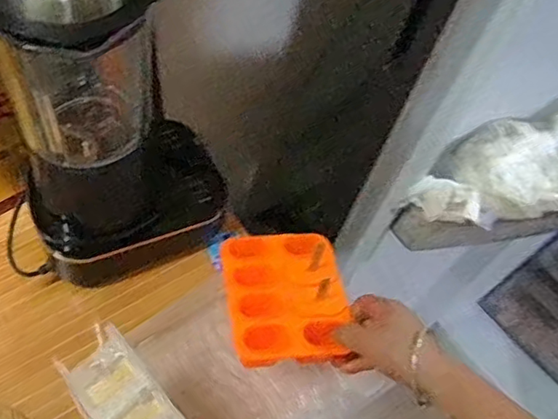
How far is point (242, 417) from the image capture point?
2.119 feet

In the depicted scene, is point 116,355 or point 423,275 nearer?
point 116,355

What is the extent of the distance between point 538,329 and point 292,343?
995mm

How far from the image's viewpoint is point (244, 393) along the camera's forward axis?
65.7 cm

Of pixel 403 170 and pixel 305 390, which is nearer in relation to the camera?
pixel 305 390

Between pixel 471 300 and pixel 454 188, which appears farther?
pixel 471 300

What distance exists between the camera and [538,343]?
139.0 cm

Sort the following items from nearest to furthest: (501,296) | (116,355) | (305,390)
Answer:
(116,355) < (305,390) < (501,296)

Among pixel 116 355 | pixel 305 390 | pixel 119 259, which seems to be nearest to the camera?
pixel 116 355

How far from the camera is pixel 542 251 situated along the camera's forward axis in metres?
1.25

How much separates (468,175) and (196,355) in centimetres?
41.1

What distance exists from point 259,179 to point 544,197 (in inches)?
22.84

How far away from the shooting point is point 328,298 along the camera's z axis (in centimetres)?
57.7

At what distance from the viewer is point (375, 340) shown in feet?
1.81

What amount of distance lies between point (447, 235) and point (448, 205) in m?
0.06

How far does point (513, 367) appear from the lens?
1463mm

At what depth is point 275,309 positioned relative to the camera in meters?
0.57

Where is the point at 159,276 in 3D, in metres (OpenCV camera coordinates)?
(-0.171, 0.096, 0.782)

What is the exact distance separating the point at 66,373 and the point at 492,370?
1242 mm

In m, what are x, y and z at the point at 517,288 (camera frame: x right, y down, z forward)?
(0.511, 0.176, 1.343)

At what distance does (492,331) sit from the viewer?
1451mm

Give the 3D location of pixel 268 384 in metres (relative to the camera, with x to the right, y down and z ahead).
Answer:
(-0.014, 0.206, 0.663)

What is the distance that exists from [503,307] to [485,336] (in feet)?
0.35
